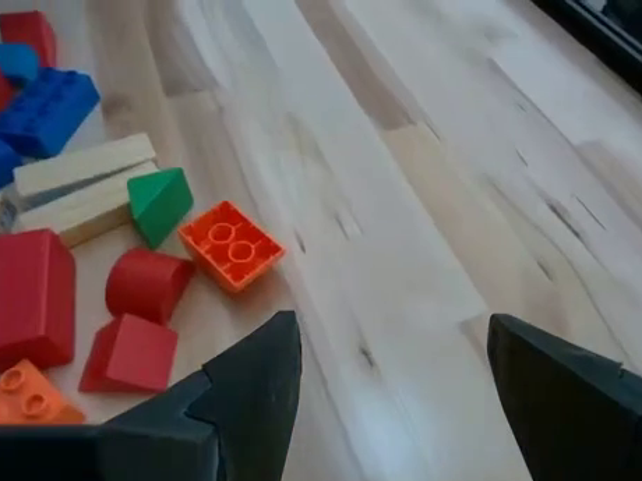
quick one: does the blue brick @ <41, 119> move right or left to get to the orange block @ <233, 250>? right
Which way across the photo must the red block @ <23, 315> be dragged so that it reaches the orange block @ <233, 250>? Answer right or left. right
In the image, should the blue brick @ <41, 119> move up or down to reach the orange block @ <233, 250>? down
